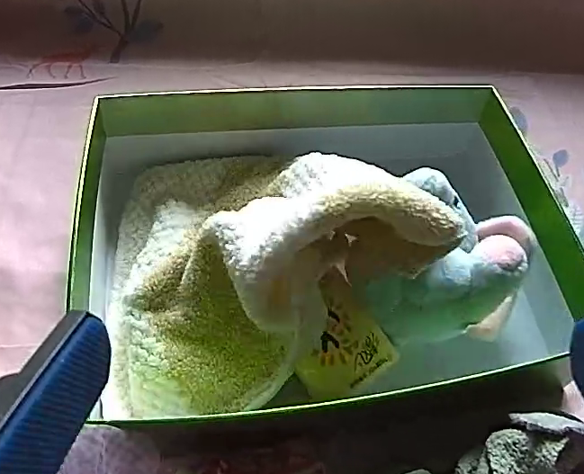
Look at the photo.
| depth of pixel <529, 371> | 9.7 in. |
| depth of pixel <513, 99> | 18.5 in. |
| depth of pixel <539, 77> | 19.5 in. |
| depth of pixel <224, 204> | 13.4 in. |
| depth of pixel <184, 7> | 19.3 in. |
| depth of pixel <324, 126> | 14.5 in. |
